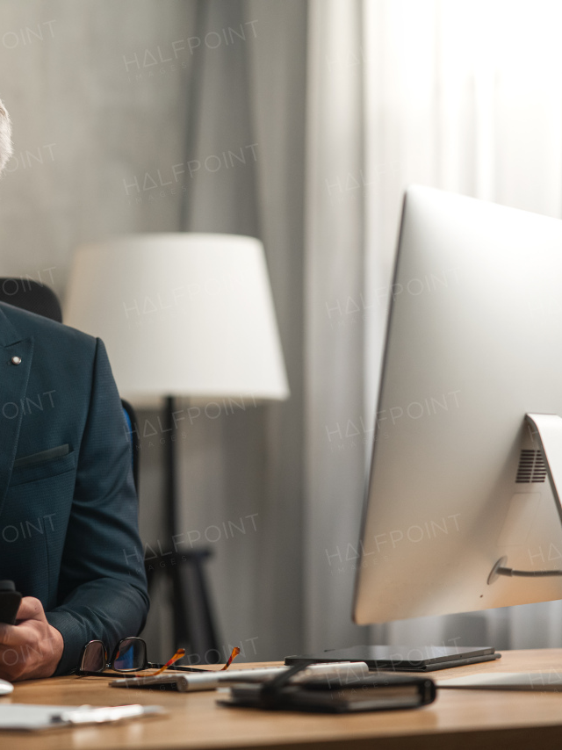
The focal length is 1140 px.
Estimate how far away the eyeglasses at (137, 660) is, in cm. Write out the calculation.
Edges: (81, 657), (238, 653)
Real size ≈ 18.9 cm
Size in the image = √((238 − 81)² + (657 − 653)²) = 157 px
Depth = focal length × real size ÷ size in the image = 1140 × 18.9 ÷ 157 = 137.2 cm
